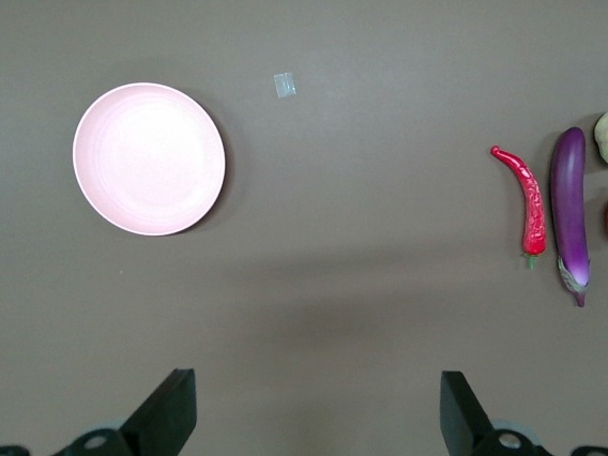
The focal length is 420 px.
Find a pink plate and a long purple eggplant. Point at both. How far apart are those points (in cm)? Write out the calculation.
Pink plate: at (148, 148), depth ≈ 55.5 cm
Long purple eggplant: at (570, 153), depth ≈ 53.8 cm
Offset across the image ≈ 55.8 cm
Depth offset = 55.5 - 53.8 = 1.7 cm
Distance = √(offset across the image² + depth offset²) = √(55.8² + 1.7²) = 55.8 cm
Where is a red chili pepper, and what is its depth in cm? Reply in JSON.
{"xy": [536, 233], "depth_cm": 56.1}
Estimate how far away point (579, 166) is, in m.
0.539
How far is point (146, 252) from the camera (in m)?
0.582
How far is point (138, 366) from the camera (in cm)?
60.6
